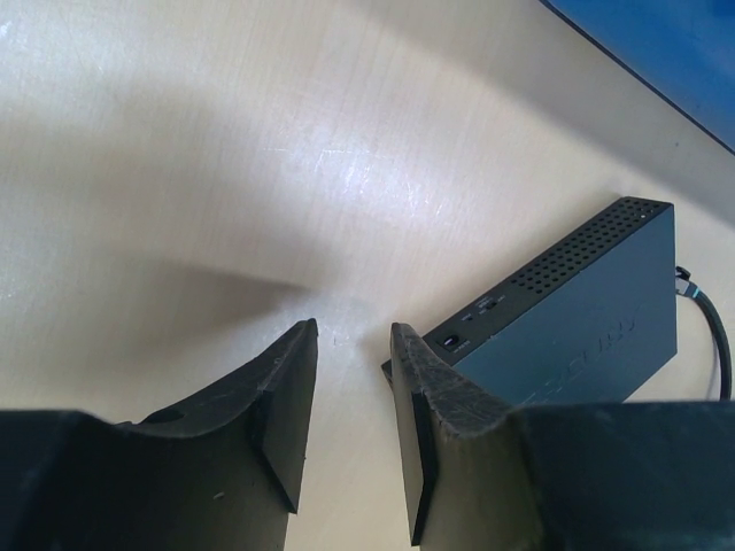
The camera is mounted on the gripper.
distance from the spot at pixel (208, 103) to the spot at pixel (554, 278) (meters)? 0.151 meters
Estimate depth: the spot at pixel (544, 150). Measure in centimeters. 19.7 centimeters
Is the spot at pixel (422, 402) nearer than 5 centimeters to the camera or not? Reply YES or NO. NO
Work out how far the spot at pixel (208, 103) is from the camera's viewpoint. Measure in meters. 0.130 meters
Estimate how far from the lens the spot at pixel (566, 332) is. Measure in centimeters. 20.2 centimeters
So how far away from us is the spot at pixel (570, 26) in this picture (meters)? 0.183 meters
